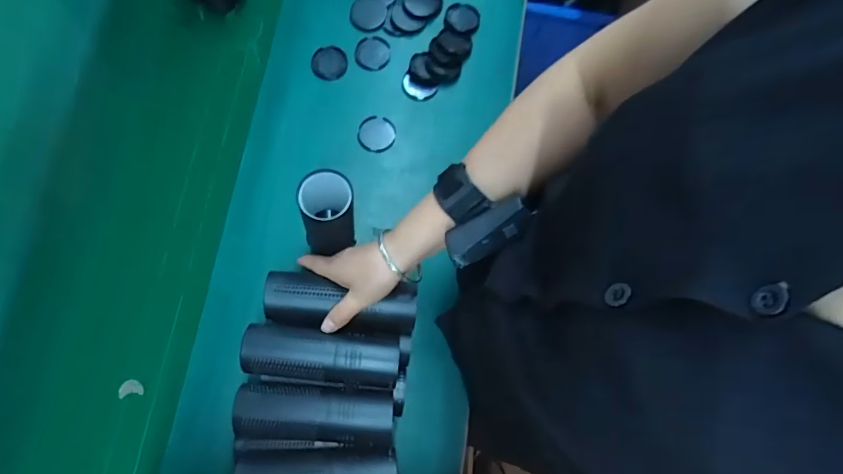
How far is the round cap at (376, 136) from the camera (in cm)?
62.8
